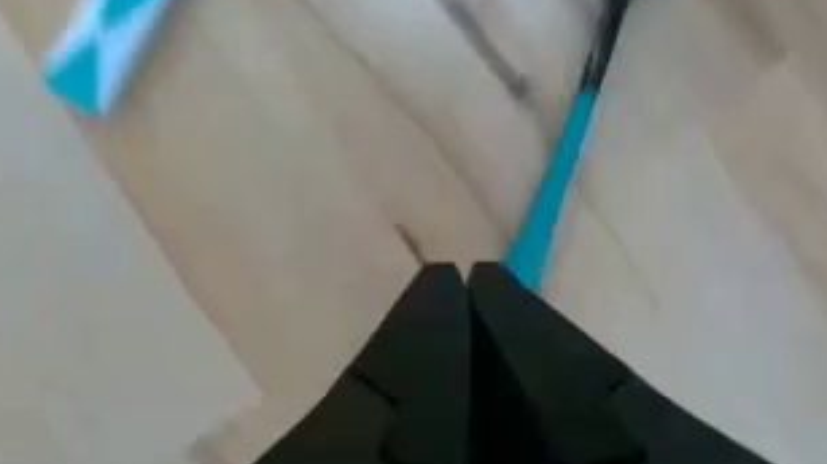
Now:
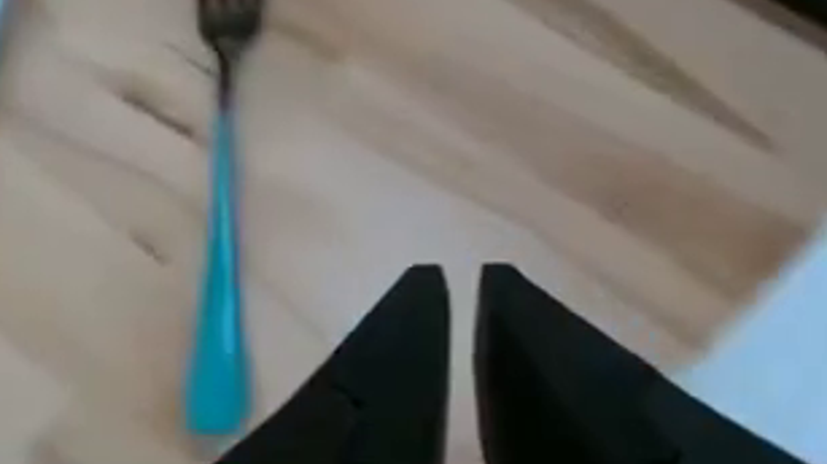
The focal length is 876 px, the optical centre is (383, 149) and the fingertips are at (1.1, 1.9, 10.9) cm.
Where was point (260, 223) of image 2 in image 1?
[577, 270]
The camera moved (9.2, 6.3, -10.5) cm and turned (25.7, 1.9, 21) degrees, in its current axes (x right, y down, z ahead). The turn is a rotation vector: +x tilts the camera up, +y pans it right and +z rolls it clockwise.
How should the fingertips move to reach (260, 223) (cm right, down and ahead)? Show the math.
Match in image 1: (577, 270)
Lens distortion: small
Without the rotation = (577, 270) rotated by (-25.7, -1.9, -21) degrees = (690, 623)
Disparity in x = 690 - 260 = 430 px
Pixels from centre = 690 - 383 = 307 px
Depth = (focal length * move right - pixels from centre * move ahead) / disparity = (876 * 9.2 - 307 * (-10.5)) / 430 = (8059.2 - (-3223.5)) / 430 = 11282.7 / 430 = 26.2 cm
Right of the camera = (x - centre x) * depth / focal length = (260 - 383) * 26.2 / 876 = -3.7 cm
Down from the camera = (y - centre y) * depth / focal length = (223 - 149) * 26.2 / 876 = 2.2 cm
From the fingertips = (right, down, depth) - fingertips = (-3.7, 2.2, 26.2) - (1.1, 1.9, 10.9) = (-4.8, 0.3, 15.3) cm
Between the fingers? no
